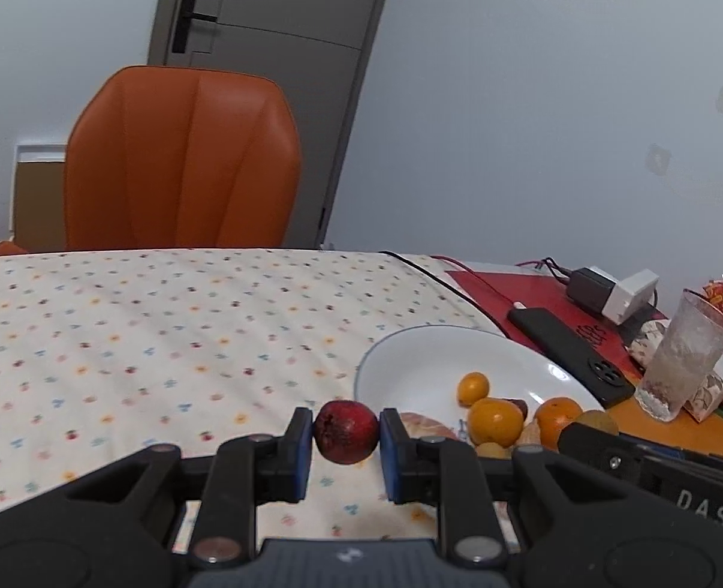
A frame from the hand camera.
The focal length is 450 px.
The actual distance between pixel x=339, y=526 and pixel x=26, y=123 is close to 182.6 cm.
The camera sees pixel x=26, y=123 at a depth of 126.4 cm.
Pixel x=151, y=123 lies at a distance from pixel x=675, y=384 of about 96.5 cm.
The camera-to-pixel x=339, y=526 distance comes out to 22.3 cm.
